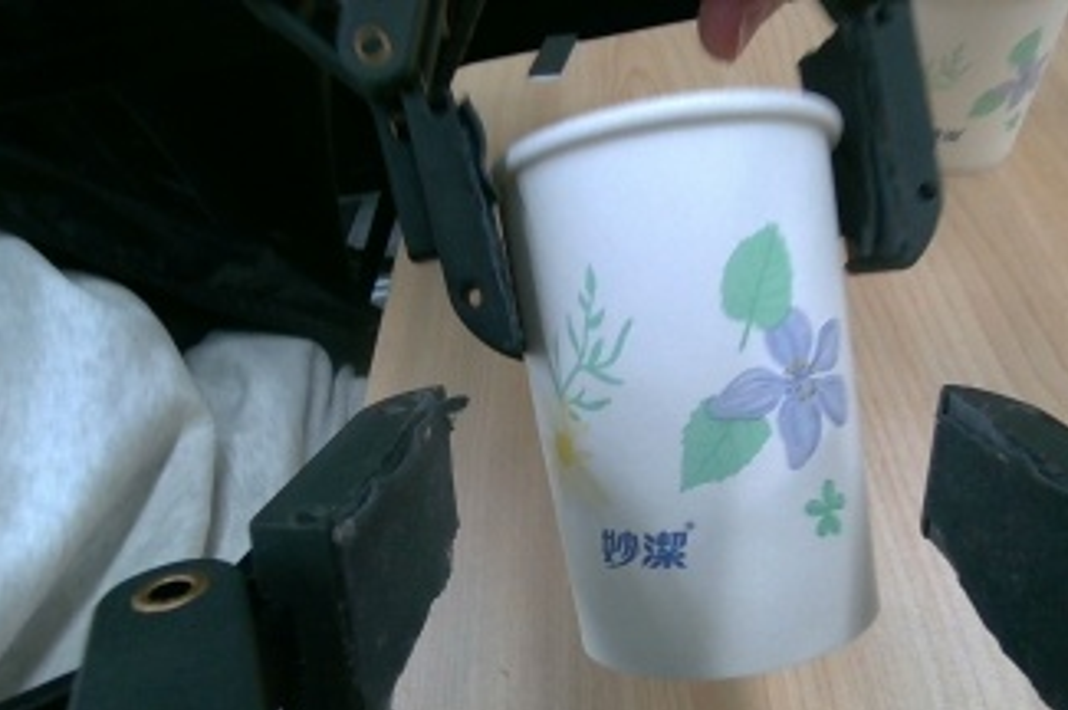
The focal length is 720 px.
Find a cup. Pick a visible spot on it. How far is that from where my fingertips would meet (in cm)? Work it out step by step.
Where the fingertips would meet: pixel (689, 435), depth ≈ 11.2 cm
Cup: pixel (701, 379), depth ≈ 10.1 cm
Ahead = object depth - fingertip depth = 10.1 - 11.2 = -1.1 cm
Right of the fingertips ≈ 0.1 cm
Down from the fingertips ≈ -0.9 cm
Straight-line distance = √(ahead² + right² + down²) = √((-1.1)² + 0.1² + (-0.9)²) = 1.4 cm
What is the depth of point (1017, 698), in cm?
18.1
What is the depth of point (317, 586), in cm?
6.5
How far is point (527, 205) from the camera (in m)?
0.105
